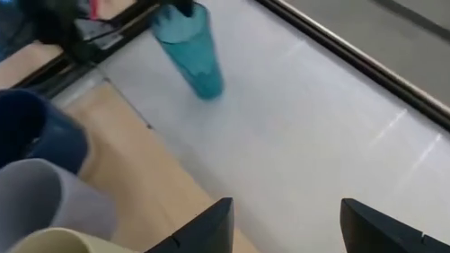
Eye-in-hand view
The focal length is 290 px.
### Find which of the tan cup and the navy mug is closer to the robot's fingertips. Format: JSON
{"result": "tan cup"}

